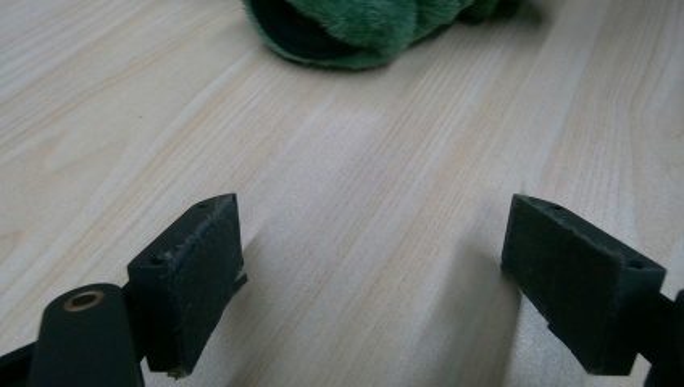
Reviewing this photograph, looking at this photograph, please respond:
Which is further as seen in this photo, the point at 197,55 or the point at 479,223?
the point at 197,55

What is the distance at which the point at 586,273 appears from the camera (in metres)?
0.07

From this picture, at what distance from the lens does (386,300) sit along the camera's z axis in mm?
99

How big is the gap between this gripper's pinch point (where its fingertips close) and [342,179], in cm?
1.6

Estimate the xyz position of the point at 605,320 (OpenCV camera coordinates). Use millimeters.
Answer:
(48, 23, 63)

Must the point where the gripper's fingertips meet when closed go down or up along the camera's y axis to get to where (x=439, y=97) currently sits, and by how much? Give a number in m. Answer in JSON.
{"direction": "up", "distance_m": 0.045}

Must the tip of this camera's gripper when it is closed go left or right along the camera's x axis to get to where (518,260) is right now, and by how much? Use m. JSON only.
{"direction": "right", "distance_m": 0.034}

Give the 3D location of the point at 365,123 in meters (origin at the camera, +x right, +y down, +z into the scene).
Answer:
(0.009, -0.026, 0.129)

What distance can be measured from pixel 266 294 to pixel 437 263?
5.1cm

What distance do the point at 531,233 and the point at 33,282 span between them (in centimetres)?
13.6

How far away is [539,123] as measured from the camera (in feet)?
0.42

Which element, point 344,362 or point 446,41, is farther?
point 446,41

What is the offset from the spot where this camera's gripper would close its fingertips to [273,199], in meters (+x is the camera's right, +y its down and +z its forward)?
(-0.032, -0.006, 0.000)

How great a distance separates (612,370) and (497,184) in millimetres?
64

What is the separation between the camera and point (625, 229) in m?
0.11

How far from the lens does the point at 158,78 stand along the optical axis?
5.50 inches

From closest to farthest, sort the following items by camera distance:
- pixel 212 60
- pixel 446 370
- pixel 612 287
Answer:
pixel 612 287
pixel 446 370
pixel 212 60

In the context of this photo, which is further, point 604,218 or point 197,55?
point 197,55

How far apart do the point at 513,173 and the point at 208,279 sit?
10.1cm

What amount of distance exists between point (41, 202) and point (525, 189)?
0.521ft

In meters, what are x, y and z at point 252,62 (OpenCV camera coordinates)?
(-0.037, -0.054, 0.144)

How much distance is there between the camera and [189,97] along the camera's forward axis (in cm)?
13.5

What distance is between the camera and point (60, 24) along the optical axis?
156 mm

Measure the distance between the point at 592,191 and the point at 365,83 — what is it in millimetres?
89

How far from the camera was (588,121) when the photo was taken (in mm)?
130

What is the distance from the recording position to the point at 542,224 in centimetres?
7.8

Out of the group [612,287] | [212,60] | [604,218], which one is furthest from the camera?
[212,60]
